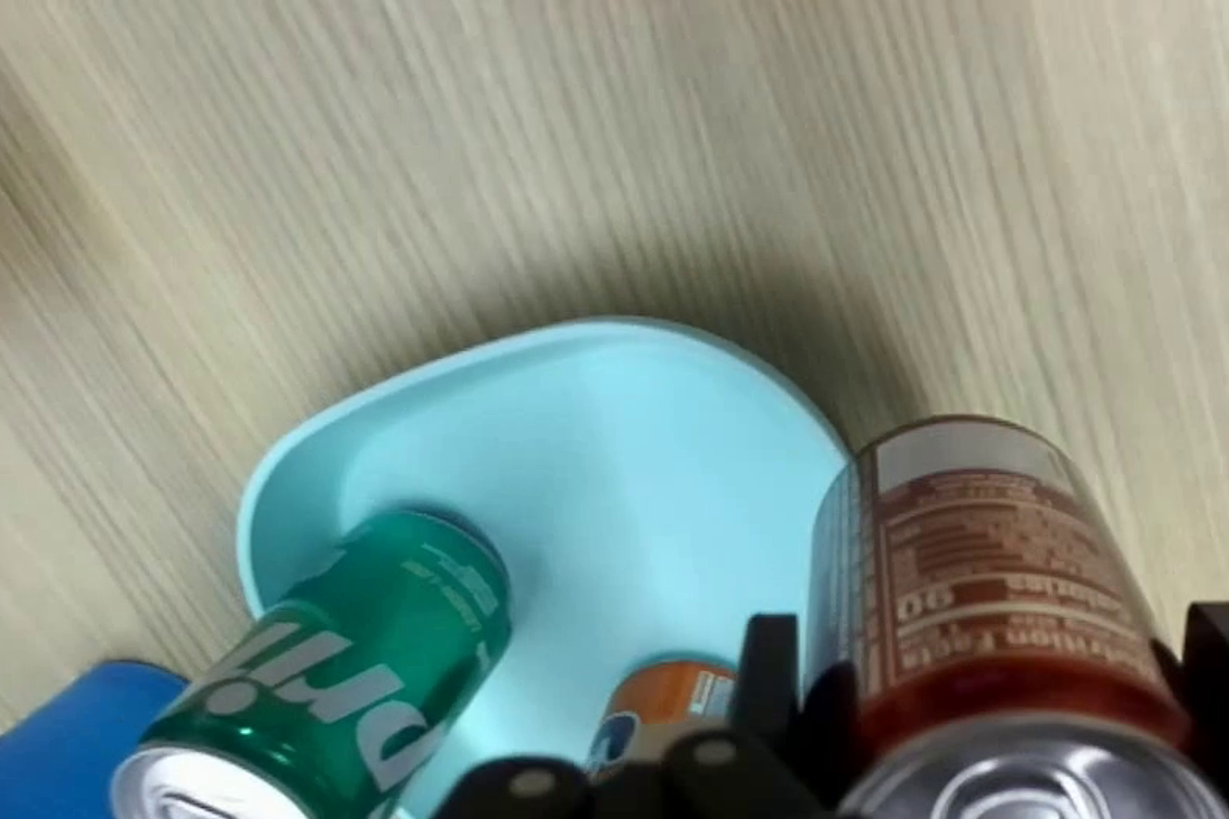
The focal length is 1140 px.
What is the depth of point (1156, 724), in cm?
13.7
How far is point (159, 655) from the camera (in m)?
0.387
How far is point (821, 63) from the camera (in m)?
0.258
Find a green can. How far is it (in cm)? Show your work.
Location: (284, 751)
Edge pixels: (249, 633), (403, 788)
Apparent span = sqrt((403 - 249)**2 + (788 - 633)**2) = 218 px
Physical span ~ 5.3 cm
Distance = focal length * physical span / apparent span = 1140 * 5.3 / 218 = 27.7 cm
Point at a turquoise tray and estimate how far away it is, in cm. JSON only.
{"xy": [610, 439], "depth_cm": 31.5}
